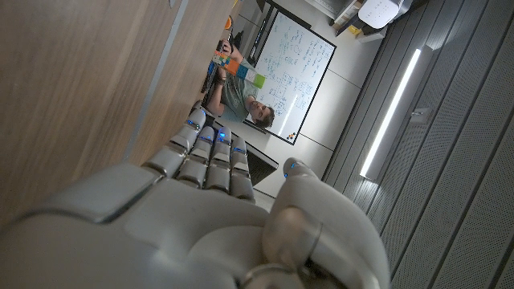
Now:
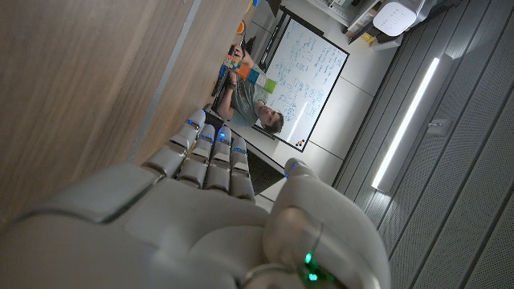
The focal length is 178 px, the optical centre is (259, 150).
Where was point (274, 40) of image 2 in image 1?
[262, 34]
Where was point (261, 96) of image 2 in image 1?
[251, 91]
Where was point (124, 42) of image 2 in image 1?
[117, 50]
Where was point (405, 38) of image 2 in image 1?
[389, 30]
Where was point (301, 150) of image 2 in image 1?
[292, 143]
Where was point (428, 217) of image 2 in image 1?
[412, 201]
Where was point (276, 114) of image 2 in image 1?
[267, 108]
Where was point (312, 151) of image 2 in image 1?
[303, 143]
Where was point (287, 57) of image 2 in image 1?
[275, 51]
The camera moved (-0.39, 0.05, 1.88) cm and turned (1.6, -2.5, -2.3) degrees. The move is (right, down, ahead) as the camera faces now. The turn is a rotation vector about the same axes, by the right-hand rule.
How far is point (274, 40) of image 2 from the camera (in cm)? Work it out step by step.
In image 1: (262, 34)
Lens distortion: small, but non-square pixels can throw off triangulation
Depth by eye ≈ 205.2 cm
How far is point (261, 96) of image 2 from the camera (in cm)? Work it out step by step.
In image 1: (251, 91)
Lens distortion: small
With the camera's turn undone = (251, 91) rotated by (-1.6, 2.5, 2.3) degrees = (261, 96)
Shift in x = 261 − 261 = 0 px, too small to triangulate
Depth by eye ≈ 170.8 cm
